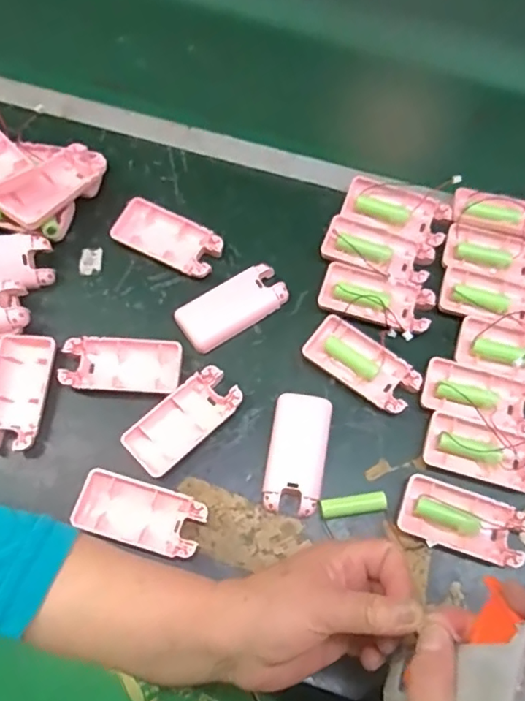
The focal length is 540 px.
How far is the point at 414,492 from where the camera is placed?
1.307 feet

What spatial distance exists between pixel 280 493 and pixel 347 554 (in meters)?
0.10

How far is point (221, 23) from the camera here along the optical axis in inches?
25.37

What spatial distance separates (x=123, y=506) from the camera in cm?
40.2

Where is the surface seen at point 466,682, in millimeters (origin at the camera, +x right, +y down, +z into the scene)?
(98, 159, 237)

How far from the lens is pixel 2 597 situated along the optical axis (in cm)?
28.6

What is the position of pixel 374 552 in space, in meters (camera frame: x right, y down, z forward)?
(0.067, 0.120, 0.306)

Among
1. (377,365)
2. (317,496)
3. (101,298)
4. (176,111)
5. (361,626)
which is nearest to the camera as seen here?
(361,626)

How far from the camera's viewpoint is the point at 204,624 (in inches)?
10.93

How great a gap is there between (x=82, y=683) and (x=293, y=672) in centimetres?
11.5

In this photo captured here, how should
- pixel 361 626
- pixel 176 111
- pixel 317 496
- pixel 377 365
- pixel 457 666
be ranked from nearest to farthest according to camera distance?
pixel 457 666 < pixel 361 626 < pixel 317 496 < pixel 377 365 < pixel 176 111

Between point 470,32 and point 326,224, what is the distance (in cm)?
31.8

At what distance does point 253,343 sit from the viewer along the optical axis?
18.33 inches

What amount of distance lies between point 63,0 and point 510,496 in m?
0.70

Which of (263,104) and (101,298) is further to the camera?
(263,104)

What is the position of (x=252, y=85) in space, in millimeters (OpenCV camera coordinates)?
(-10, -287, 634)

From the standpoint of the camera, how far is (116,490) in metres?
0.41

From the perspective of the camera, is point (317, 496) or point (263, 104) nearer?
point (317, 496)

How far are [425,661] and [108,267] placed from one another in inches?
15.79

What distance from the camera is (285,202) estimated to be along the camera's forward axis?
0.52 metres

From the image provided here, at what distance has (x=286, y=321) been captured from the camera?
47.3 centimetres

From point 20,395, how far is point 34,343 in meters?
0.04

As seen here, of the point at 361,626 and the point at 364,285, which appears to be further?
the point at 364,285
